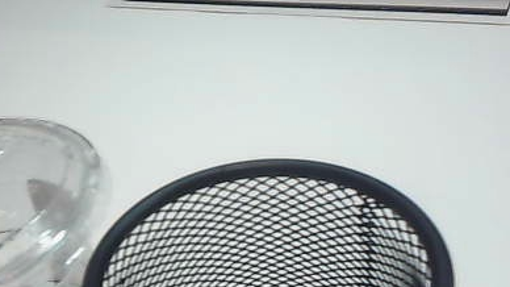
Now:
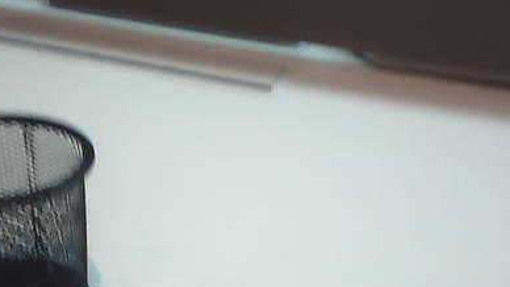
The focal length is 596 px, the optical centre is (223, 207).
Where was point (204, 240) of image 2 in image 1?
[477, 268]
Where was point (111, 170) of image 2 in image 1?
hidden
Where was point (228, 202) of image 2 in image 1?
[495, 198]
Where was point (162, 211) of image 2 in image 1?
hidden
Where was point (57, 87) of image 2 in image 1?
[227, 51]
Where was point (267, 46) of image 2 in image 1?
out of view
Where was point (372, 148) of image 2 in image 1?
out of view
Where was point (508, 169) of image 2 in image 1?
out of view
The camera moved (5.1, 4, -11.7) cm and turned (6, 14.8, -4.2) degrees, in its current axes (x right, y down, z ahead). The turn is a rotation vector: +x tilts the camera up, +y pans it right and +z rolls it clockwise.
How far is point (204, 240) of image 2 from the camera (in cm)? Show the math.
Match in image 1: (477, 268)
Lens distortion: small
Without the rotation = (477, 268) rotated by (-6, -14.8, 4.2) degrees = (306, 338)
Disparity in x = 306 - 204 = 102 px
Pixels from centre = 306 - 223 = 83 px
Depth = (focal length × move right - pixels from centre × move ahead) / disparity = (596 × 5.1 - 83 × (-11.7)) / 102 = (3039.6 - (-971.1)) / 102 = 4010.7 / 102 = 39.3 cm
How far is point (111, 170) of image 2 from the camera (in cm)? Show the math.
Match in image 1: hidden, so can't triangulate
Depth by eye ≈ 46.9 cm
